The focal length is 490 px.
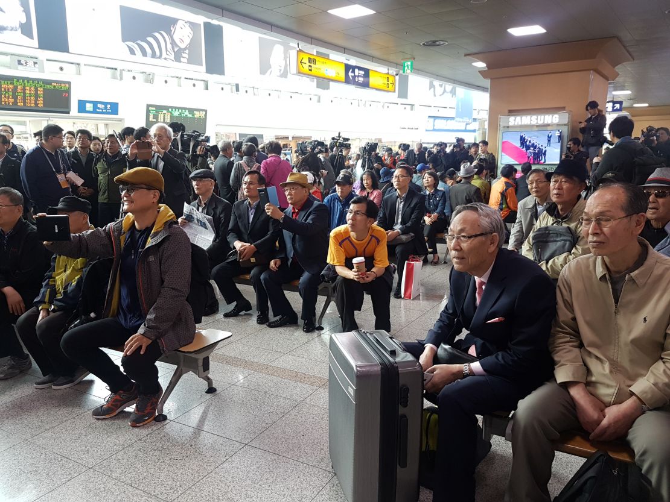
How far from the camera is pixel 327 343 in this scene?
13.7 ft

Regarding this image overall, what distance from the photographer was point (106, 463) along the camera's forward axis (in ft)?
8.39

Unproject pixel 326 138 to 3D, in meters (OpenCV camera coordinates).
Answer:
(-0.38, -4.90, 21.53)

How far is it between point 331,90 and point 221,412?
19.8m

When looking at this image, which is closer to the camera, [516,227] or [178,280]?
[178,280]

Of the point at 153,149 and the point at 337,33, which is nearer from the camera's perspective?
the point at 153,149

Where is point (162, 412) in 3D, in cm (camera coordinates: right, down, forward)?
(-107, 100, 305)

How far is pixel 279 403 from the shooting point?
3158 millimetres

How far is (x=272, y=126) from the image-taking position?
1866 centimetres

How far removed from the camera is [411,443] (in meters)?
2.04

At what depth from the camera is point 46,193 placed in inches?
237

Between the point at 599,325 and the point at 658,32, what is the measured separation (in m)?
10.3

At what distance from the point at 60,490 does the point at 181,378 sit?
1.22 m

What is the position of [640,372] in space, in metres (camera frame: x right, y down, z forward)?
(1.19, 0.47, 1.93)

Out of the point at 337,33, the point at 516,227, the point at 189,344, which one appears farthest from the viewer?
the point at 337,33

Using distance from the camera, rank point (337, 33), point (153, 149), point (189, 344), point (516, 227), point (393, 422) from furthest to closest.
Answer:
point (337, 33) → point (153, 149) → point (516, 227) → point (189, 344) → point (393, 422)

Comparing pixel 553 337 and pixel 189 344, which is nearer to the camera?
pixel 553 337

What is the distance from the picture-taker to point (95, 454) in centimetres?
263

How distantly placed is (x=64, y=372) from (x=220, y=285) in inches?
68.5

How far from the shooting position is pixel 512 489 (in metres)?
1.99

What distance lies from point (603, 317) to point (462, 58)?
12.2 meters

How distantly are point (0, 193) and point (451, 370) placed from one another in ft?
10.8

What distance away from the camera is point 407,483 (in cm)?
207
